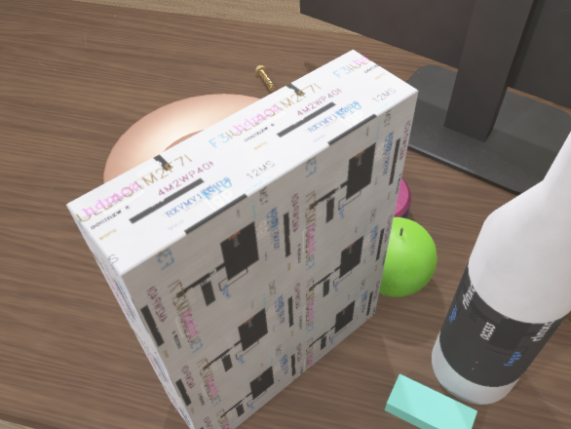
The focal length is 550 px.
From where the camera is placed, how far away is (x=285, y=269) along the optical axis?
13.89 inches

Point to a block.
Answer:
(431, 411)

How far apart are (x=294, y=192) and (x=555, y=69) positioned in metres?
0.428

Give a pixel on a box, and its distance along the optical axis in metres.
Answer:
(256, 239), 0.308 metres

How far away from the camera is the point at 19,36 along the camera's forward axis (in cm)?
87.0

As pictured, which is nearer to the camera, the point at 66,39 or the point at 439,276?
the point at 439,276

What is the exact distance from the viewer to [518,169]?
0.642 m

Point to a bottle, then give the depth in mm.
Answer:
(527, 269), 332 mm

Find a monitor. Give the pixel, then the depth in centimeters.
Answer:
(496,56), 58.8 centimeters

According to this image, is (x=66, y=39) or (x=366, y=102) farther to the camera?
(x=66, y=39)

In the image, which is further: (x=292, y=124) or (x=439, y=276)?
(x=439, y=276)

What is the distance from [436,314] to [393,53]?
439mm

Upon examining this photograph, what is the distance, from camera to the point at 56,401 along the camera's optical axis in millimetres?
493

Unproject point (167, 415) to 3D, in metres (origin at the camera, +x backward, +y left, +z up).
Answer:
(-0.481, 0.104, -0.178)

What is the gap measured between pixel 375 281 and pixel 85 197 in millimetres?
280

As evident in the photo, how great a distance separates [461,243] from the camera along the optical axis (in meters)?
0.589

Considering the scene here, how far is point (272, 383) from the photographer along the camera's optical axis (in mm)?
465

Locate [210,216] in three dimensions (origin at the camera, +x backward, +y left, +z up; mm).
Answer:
(-269, 37, -1)

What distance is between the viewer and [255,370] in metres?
0.422

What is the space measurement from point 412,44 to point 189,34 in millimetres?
367

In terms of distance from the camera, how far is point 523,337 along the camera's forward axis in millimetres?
378
